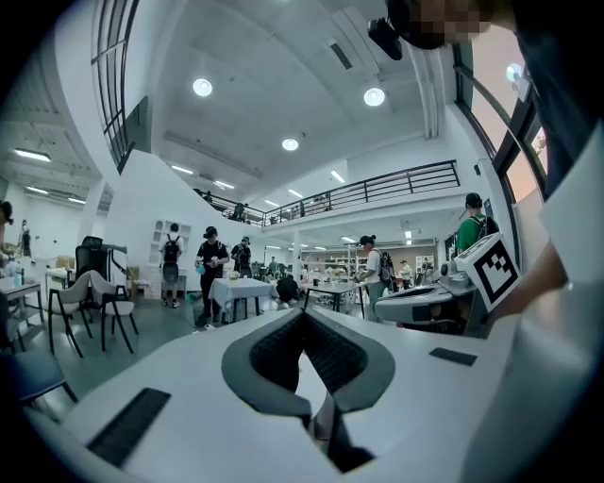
At what distance from the camera does the point at column 188, row 301 appear? [metres]
2.75 m
How far does the point at column 215, row 140 lie from the point of view of this shot? [metres]
5.05 m
Which is farther out, the point at column 276, row 108 or the point at column 184, row 297?
The point at column 276, row 108
The point at column 179, row 281 closer than 1 m to the lens? Answer yes or no.
No
Let me know the depth of the point at column 244, row 186. [metres]
8.62 m
Tell me the distance from the camera to the point at column 337, row 203. [metres]
5.07 m
